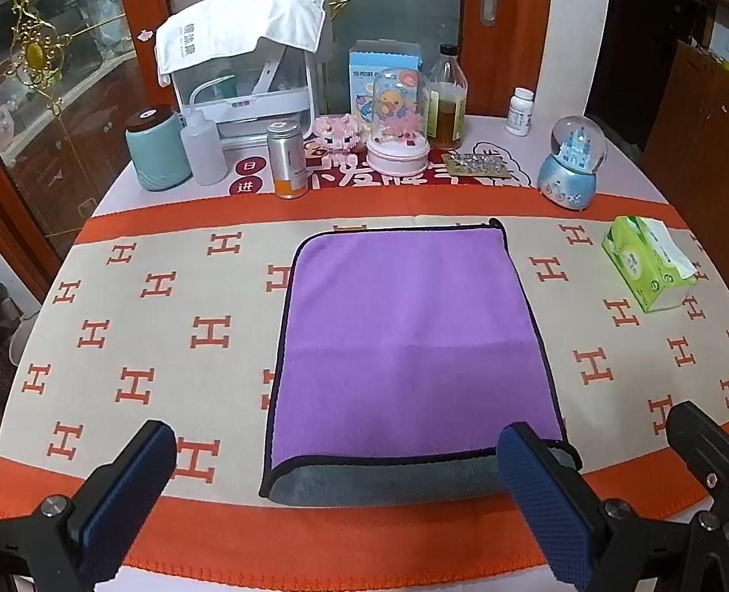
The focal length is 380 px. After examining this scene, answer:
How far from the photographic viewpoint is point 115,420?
13.18 inches

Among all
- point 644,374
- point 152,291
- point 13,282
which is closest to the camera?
point 644,374

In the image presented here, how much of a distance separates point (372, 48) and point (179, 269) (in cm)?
48.6

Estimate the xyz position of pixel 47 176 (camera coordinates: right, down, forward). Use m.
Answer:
(-0.954, -0.388, 0.831)

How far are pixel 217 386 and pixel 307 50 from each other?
510mm

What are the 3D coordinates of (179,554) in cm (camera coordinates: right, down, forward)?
(-16.1, 23.1, 25.6)

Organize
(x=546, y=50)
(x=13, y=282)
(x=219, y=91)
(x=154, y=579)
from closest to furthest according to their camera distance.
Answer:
(x=154, y=579) < (x=219, y=91) < (x=546, y=50) < (x=13, y=282)

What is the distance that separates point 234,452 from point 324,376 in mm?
117

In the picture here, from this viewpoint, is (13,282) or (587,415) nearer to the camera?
(587,415)

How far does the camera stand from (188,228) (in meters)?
0.530

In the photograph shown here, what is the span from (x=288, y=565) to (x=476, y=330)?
305 mm

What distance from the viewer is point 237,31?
1.579 ft

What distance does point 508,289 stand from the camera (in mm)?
448

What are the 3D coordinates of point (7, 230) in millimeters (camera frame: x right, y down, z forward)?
(-1178, -246, 848)

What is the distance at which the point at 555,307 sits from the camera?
1.447 feet

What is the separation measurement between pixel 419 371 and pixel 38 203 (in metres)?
1.279

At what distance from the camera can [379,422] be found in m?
0.346

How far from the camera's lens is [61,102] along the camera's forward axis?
65.9 centimetres

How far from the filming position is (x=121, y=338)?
1.320 ft

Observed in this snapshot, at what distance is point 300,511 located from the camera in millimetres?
293

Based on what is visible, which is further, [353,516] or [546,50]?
[546,50]

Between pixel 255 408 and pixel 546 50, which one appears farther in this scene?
pixel 546 50

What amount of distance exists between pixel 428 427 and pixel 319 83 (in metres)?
0.594
